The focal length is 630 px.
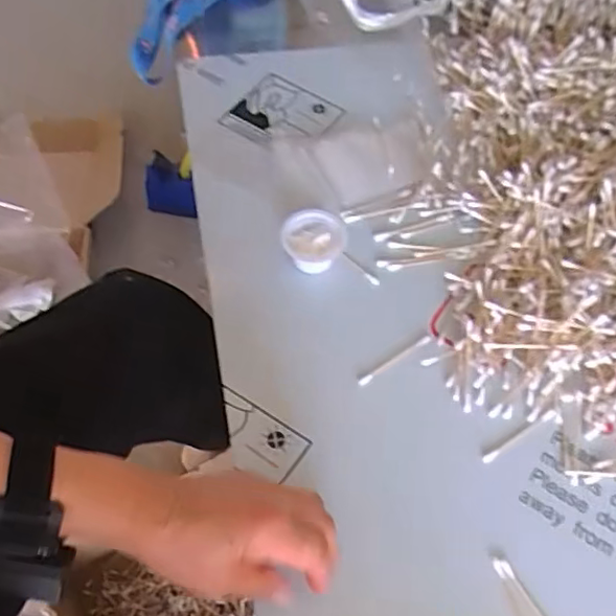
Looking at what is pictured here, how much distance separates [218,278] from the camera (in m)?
0.541

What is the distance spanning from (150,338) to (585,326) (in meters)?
0.361

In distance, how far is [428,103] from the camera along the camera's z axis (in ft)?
2.154

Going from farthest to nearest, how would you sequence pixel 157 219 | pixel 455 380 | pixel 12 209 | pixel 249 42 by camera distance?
pixel 157 219
pixel 12 209
pixel 249 42
pixel 455 380

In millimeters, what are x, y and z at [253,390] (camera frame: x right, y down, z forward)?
(-45, 70, 517)

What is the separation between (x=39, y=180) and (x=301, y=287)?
0.720m

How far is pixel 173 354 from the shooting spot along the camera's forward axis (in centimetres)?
57.4

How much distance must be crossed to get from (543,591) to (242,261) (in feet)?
1.132

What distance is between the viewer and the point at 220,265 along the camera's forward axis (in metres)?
0.544

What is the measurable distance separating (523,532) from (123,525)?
0.285 metres

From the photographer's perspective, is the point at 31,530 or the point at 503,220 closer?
the point at 31,530

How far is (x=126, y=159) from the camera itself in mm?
1210

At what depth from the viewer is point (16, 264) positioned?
1027 millimetres

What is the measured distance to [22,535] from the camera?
1.013ft

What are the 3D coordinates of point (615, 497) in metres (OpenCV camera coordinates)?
(0.225, 0.140, 0.451)

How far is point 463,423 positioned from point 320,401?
11.5 centimetres

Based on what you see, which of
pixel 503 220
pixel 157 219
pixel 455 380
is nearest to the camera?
pixel 455 380

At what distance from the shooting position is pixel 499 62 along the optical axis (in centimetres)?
64.6

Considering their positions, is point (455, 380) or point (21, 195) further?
point (21, 195)

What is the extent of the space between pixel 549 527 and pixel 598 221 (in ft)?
0.829

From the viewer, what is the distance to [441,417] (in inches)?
19.09

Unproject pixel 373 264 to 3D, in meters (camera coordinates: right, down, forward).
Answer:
(0.056, -0.035, 0.554)
